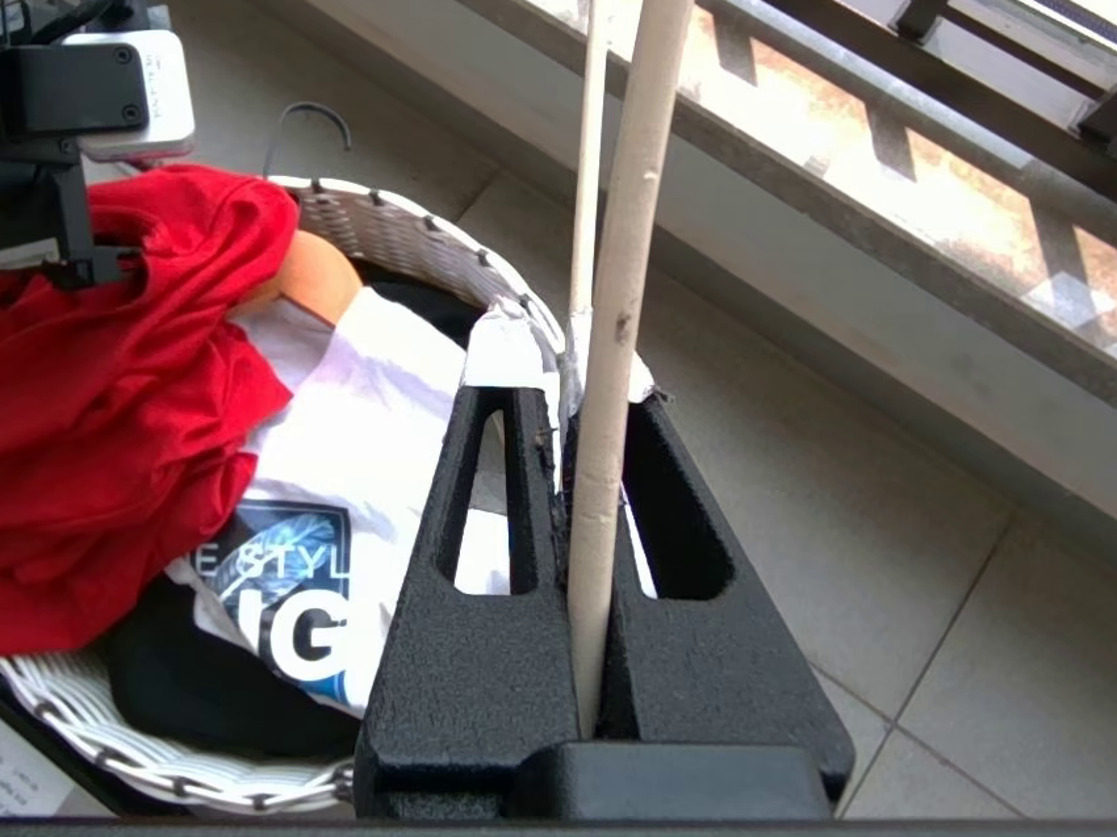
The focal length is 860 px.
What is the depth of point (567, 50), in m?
0.649
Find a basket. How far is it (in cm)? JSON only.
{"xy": [376, 224], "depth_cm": 54.0}
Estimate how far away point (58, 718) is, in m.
0.436
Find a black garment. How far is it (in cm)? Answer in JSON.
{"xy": [201, 694], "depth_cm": 46.1}
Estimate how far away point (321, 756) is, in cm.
45.1
